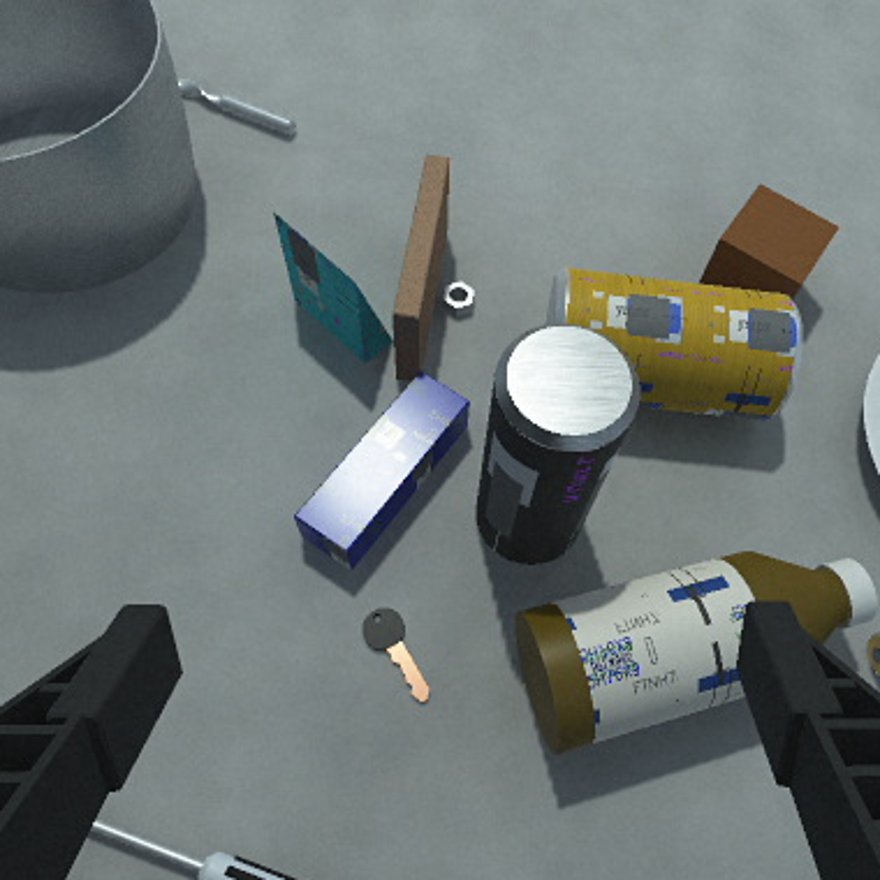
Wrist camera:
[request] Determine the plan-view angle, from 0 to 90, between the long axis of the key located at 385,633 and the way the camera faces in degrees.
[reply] approximately 41°
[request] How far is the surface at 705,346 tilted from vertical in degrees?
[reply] approximately 58°
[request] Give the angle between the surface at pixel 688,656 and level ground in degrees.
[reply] approximately 22°
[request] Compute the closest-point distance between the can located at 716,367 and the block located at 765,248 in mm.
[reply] approximately 9 mm
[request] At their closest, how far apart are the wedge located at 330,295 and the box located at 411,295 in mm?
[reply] approximately 6 mm
